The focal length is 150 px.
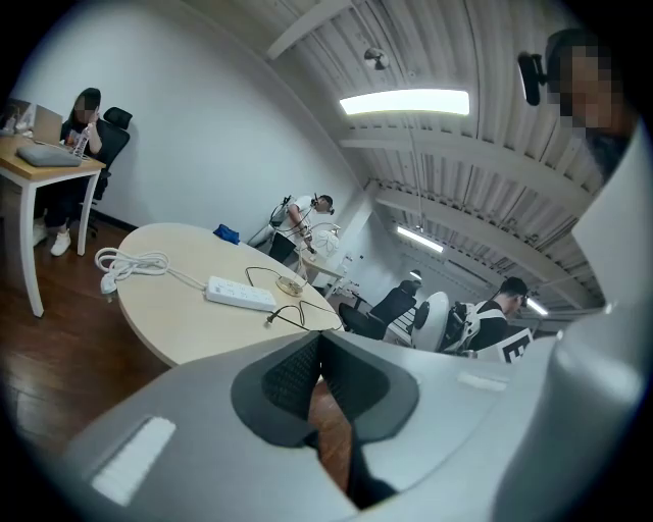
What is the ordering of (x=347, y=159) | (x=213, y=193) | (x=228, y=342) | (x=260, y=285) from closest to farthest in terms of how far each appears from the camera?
(x=228, y=342), (x=260, y=285), (x=213, y=193), (x=347, y=159)

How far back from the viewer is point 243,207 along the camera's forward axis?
1.56 m

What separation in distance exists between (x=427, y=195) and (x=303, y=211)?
7.250ft

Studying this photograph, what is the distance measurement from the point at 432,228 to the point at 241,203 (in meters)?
3.89

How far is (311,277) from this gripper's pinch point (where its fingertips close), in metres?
2.84

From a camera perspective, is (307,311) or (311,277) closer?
(307,311)

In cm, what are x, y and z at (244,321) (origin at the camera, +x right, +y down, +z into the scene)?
(-19.7, 15.6, 34.1)

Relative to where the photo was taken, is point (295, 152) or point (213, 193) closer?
point (213, 193)

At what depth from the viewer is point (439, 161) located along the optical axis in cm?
150.1

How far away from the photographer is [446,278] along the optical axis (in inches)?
142.70

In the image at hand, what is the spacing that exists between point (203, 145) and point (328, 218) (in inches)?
80.29

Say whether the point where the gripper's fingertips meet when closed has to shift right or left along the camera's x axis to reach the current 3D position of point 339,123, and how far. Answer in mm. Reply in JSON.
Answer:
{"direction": "right", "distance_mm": 213}

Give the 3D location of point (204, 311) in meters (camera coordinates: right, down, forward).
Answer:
(-0.267, 0.119, 0.285)

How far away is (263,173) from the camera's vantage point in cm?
153.9

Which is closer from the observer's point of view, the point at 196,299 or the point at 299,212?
the point at 196,299

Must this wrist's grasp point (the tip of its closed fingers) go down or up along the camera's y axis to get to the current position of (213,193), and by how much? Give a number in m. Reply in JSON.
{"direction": "up", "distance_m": 0.714}

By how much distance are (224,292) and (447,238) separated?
14.078ft

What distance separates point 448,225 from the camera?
2134 mm

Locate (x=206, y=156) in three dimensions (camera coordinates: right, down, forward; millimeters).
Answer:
(-1097, -961, 1073)

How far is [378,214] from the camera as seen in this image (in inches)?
140.43

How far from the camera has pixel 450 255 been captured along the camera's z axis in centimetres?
334.3

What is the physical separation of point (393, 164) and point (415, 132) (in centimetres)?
89.7

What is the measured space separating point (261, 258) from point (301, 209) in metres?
0.87

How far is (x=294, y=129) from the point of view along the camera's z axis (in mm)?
1493

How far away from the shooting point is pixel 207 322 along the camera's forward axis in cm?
26.7

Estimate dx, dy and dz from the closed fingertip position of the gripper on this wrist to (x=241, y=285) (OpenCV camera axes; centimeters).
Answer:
(-25.2, 2.7, 31.1)

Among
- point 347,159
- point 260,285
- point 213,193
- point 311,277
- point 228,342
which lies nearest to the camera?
point 228,342
